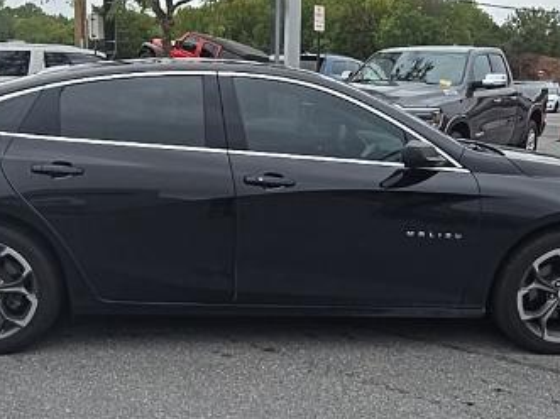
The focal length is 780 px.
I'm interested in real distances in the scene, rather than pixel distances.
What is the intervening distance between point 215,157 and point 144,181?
392mm

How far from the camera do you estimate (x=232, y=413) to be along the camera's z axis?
3450mm

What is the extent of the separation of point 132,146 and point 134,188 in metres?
0.24

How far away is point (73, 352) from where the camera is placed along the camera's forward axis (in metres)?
4.14

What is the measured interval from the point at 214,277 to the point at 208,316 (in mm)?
466

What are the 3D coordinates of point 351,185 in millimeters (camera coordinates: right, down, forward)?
(369, -127, 4082)

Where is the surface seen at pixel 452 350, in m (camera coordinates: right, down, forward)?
(0.95, 0.78, 4.30)

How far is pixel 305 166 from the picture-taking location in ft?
13.5

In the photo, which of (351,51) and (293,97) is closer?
(293,97)

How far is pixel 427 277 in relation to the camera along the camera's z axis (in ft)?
13.8

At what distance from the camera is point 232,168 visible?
4.07 meters

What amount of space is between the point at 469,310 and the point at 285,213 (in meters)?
1.16

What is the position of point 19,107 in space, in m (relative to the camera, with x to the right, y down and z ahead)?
(-1.41, -0.55, 4.16)

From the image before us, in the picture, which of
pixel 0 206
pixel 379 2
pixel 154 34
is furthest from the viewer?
pixel 379 2

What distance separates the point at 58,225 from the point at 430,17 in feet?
222

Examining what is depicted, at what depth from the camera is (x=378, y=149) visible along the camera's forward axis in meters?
4.20

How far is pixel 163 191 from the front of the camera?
13.2ft

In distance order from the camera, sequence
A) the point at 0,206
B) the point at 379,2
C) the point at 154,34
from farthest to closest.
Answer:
1. the point at 379,2
2. the point at 154,34
3. the point at 0,206

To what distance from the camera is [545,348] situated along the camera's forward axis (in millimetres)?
4276

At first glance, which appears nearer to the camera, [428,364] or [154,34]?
[428,364]

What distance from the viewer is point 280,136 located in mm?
4169

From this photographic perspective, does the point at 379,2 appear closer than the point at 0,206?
No

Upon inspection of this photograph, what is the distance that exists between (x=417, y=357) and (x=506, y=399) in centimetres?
61
